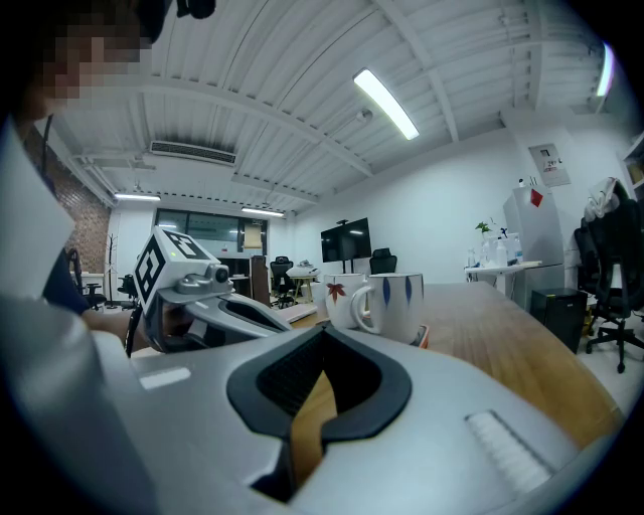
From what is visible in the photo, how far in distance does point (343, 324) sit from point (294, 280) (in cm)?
335.0

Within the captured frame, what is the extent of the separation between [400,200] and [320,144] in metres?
1.744

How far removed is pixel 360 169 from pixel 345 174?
0.583m

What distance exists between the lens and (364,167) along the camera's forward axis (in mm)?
2812

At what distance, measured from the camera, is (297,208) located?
16.730ft

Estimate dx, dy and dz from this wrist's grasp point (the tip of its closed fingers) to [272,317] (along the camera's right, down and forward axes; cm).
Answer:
(-5.0, 1.6, 4.3)

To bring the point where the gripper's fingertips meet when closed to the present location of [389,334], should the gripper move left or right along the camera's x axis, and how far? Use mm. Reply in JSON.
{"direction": "right", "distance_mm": 89}

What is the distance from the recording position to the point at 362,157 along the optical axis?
272.5 cm

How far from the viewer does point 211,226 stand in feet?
13.301

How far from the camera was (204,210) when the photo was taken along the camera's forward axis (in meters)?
3.868

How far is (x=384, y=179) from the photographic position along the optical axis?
283.9 centimetres

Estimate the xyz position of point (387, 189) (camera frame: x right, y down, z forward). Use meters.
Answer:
(1.260, -1.269, 2.786)

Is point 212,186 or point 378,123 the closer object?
point 378,123

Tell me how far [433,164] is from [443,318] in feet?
9.846

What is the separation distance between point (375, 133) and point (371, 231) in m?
1.841

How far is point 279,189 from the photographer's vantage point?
3.616 meters

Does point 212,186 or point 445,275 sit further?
point 212,186

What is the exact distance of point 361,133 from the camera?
2.108 meters

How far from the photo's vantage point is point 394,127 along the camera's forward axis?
190.6cm

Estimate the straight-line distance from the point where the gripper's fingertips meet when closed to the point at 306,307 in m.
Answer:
0.340

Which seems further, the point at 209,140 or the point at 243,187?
the point at 243,187

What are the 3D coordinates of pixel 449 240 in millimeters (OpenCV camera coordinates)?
(1938, -183, 1973)

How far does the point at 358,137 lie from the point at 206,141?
2612 mm

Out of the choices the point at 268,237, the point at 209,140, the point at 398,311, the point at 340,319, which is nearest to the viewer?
the point at 398,311

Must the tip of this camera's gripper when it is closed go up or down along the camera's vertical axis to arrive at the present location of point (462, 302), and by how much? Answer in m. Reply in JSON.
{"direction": "down", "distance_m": 0.095}

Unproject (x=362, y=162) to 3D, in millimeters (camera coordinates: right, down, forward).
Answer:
(768, -1848, 2782)

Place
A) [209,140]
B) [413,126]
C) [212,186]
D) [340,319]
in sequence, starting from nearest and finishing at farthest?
[340,319] → [413,126] → [209,140] → [212,186]
